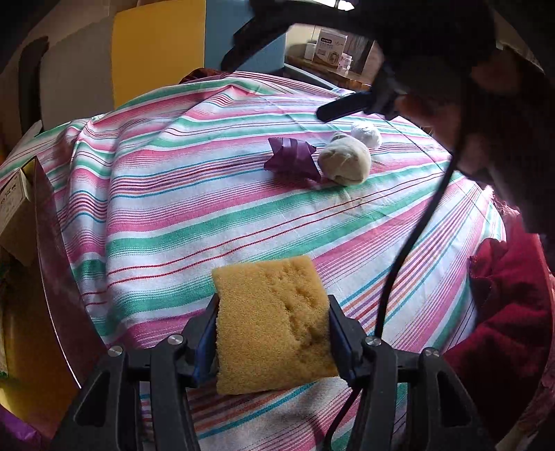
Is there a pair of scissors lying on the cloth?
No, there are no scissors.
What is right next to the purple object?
A crumpled, off-white ball-like object.
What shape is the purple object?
It is roughly star-shaped, with several pointed corners.
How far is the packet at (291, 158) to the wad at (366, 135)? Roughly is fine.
0.16 meters
